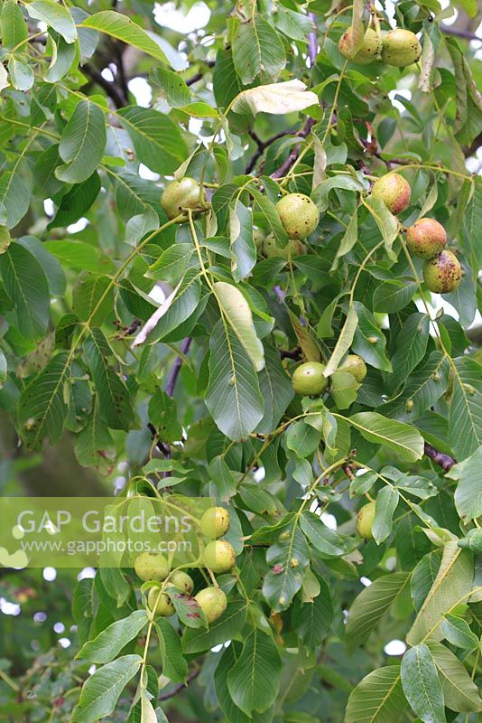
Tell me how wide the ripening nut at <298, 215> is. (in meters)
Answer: 0.040 meters
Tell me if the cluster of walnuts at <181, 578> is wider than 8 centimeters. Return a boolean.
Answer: true
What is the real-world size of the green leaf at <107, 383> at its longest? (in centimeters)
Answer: 11.9 centimeters
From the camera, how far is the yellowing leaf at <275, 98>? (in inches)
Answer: 53.9 inches
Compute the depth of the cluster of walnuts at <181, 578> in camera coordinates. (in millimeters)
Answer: 1410 millimeters
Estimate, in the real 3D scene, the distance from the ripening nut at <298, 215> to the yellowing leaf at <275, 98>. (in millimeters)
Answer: 135 millimeters
